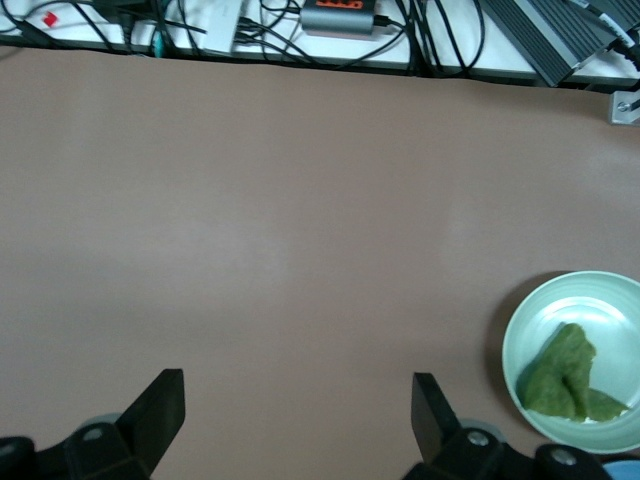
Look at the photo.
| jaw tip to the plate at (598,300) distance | 44 cm. |
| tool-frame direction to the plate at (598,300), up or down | Down. |
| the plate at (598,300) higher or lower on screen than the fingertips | Higher. |
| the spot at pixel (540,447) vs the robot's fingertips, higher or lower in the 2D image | Lower. |
